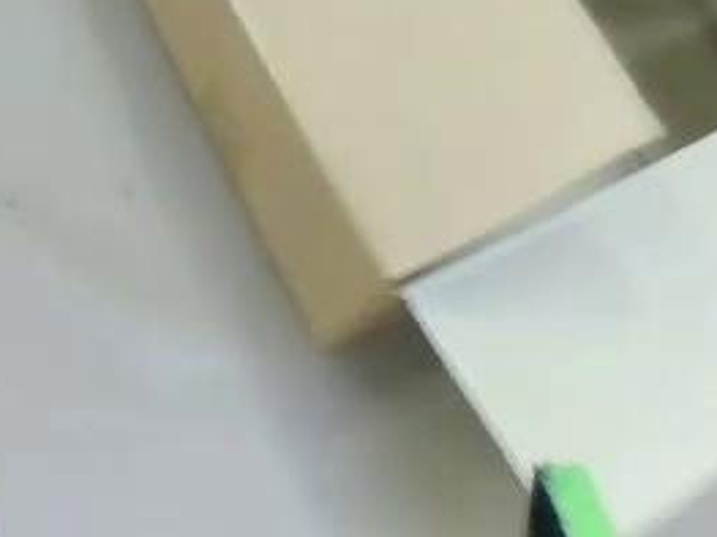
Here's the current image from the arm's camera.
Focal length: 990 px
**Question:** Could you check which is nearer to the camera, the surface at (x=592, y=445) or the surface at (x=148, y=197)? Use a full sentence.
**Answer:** Checking the surface at (x=592, y=445) against the surface at (x=148, y=197), the one with less depth is the surface at (x=592, y=445).

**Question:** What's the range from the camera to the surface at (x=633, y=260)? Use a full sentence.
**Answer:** As far as I can tell, the surface at (x=633, y=260) is 42.2cm from the camera.

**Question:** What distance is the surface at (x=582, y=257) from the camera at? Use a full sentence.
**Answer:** The camera sees the surface at (x=582, y=257) at a depth of 41.5cm.

